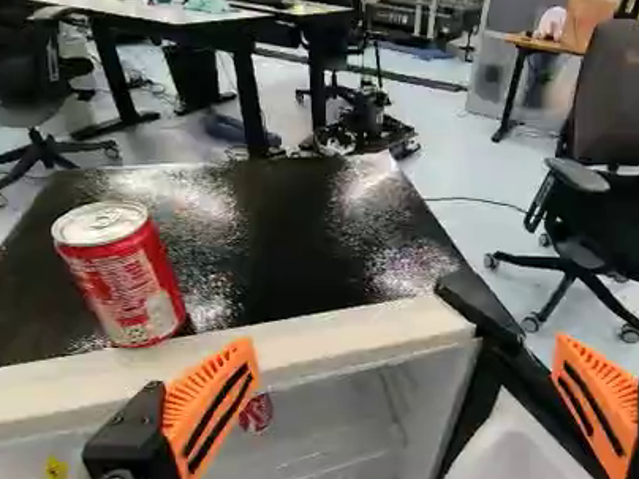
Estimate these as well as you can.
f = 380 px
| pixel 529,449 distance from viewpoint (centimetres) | 27.1 |
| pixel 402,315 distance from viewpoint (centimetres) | 33.5 |
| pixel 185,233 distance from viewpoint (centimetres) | 46.0 |
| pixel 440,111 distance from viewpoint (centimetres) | 340.8 |
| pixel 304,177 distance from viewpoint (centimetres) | 57.0 |
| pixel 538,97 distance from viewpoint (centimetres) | 297.1 |
